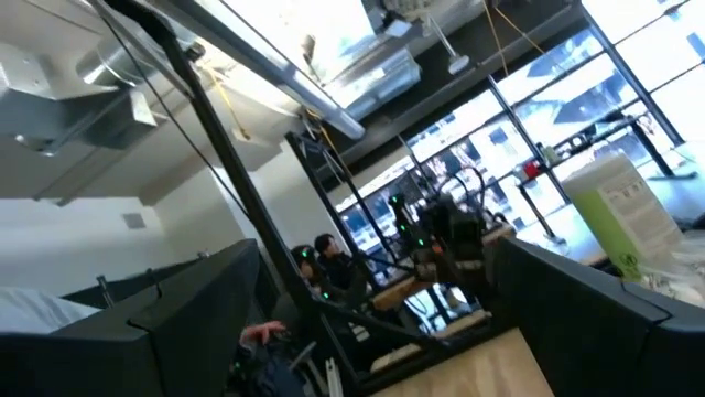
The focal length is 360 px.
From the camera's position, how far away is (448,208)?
644 millimetres

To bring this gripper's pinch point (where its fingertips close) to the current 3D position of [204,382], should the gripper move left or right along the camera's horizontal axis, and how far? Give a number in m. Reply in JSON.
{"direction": "left", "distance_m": 0.041}

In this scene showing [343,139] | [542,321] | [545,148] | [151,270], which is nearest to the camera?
[542,321]

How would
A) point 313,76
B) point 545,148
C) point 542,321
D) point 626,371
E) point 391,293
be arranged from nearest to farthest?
1. point 626,371
2. point 542,321
3. point 391,293
4. point 313,76
5. point 545,148

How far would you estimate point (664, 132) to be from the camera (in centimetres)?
380.8

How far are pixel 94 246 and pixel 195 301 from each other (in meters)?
4.002

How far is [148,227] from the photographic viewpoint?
12.878 feet

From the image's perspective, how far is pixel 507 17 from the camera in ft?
14.012

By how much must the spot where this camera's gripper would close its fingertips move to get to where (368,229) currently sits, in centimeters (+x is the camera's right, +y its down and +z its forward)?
(18.9, 33.8, 377.5)

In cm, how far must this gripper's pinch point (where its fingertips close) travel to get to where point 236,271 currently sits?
4.4

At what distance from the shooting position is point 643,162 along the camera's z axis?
3791mm

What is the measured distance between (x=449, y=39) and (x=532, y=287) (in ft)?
16.105

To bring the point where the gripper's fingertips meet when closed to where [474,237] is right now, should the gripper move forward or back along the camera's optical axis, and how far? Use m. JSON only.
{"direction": "forward", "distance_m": 0.495}

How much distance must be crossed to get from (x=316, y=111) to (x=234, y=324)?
11.499ft

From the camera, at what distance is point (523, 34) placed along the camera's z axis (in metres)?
4.211

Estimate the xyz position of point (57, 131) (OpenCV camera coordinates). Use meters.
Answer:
(-1.713, -0.381, 2.079)

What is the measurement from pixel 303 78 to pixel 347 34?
78.3 cm

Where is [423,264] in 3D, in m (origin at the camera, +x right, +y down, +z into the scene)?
(0.124, 0.114, 0.606)

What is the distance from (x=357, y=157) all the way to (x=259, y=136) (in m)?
1.265

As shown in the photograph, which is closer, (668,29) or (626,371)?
(626,371)

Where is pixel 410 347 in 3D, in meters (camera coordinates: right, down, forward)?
(0.151, 0.378, 0.894)

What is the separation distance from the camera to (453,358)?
0.732 metres

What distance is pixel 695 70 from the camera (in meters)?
3.756

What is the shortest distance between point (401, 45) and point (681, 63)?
299.6cm

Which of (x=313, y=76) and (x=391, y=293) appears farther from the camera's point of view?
(x=313, y=76)

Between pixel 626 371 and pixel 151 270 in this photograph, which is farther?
pixel 151 270

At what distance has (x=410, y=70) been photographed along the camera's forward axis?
4195 mm
